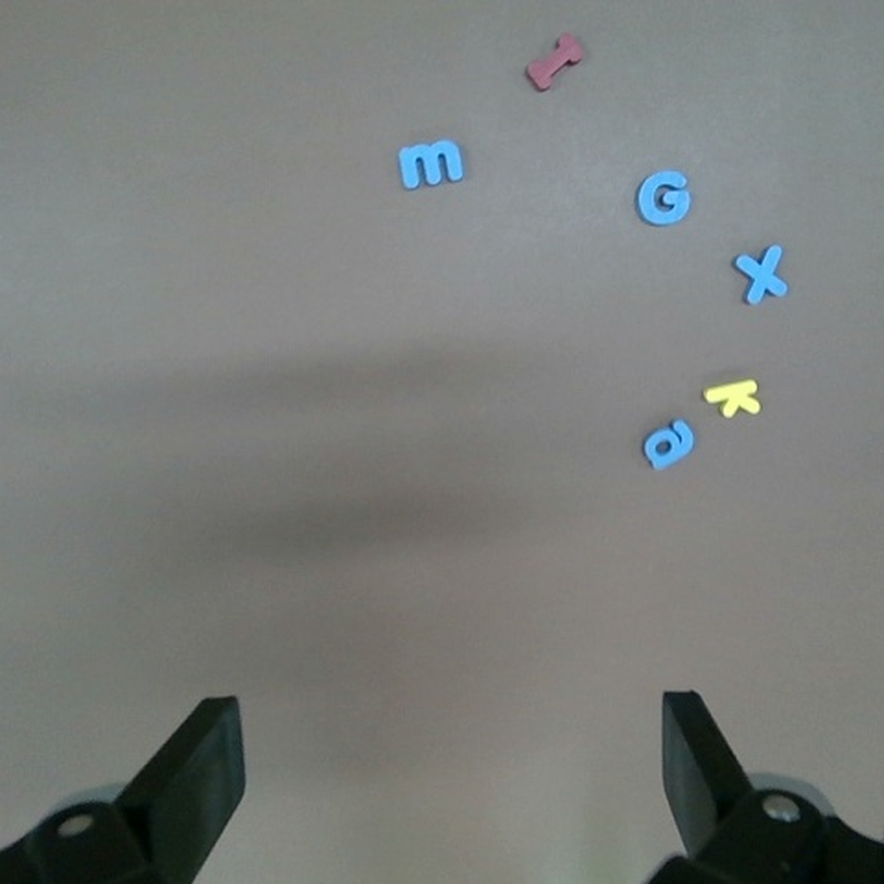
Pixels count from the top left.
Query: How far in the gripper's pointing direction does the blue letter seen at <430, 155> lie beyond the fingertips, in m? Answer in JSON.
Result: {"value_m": 0.295}
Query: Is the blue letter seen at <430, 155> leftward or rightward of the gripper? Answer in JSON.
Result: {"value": "left"}
